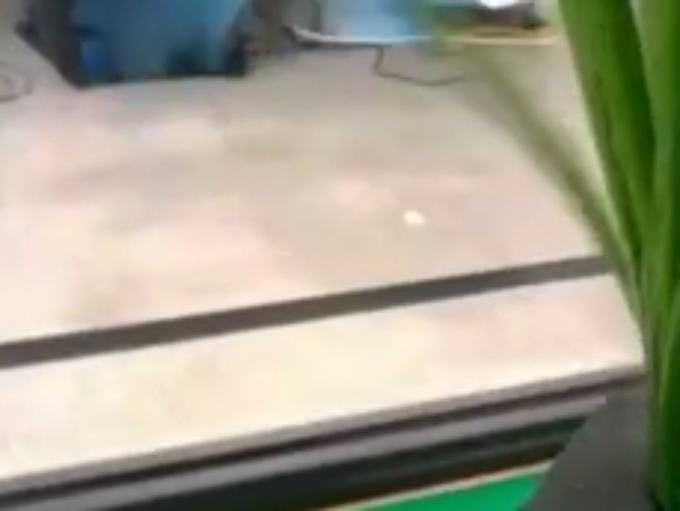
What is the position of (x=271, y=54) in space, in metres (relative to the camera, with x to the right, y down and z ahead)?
(-0.170, -0.558, 2.812)

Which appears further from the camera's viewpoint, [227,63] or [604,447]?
[227,63]

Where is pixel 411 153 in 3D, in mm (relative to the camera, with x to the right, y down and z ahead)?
(179, -244, 2327)

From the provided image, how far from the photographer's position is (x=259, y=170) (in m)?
2.26

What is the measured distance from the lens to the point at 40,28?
2.60 metres

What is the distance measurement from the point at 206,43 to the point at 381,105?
1.566 feet

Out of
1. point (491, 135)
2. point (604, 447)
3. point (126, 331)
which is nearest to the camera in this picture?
point (604, 447)

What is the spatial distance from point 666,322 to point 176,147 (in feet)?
7.62

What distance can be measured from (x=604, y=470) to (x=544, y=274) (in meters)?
1.85

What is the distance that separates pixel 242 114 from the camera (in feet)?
8.19

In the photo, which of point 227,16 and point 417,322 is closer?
point 417,322

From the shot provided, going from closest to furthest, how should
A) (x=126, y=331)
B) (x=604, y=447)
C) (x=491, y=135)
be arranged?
(x=604, y=447) → (x=126, y=331) → (x=491, y=135)

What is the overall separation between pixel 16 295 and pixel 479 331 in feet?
2.71

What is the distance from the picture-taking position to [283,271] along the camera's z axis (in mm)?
1915

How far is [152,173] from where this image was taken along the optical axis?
225.2cm

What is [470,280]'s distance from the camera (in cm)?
187.5

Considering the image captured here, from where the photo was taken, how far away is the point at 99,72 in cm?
261.7

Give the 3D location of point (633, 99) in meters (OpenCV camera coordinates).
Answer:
(0.027, -0.014, 0.085)

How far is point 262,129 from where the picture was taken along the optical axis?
2.43 meters

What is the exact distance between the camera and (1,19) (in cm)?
295.4

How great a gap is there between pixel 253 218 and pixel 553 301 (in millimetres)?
658

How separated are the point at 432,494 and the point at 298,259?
165.4cm
